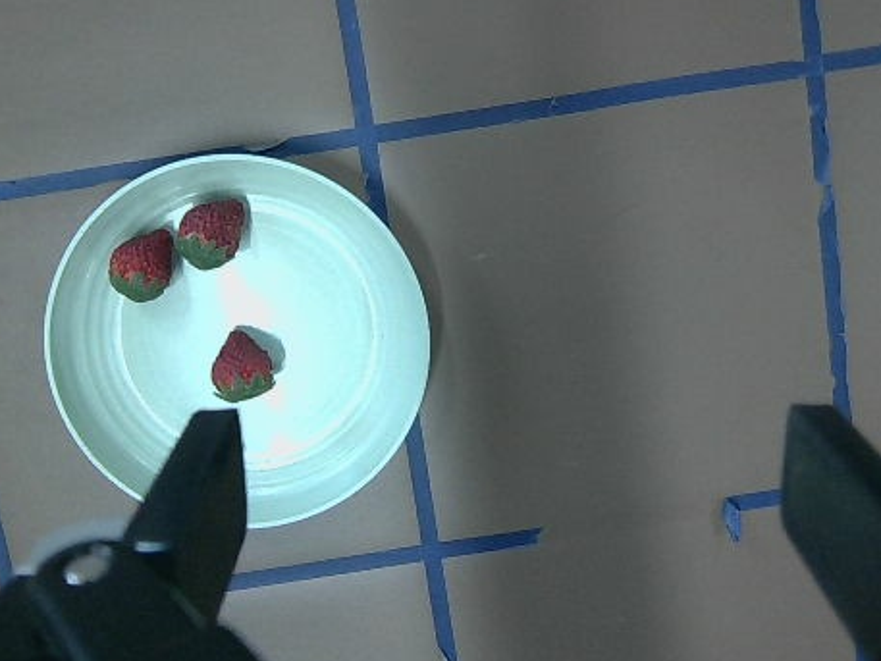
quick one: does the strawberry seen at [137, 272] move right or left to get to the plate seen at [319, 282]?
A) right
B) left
A
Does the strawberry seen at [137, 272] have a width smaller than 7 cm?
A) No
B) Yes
B
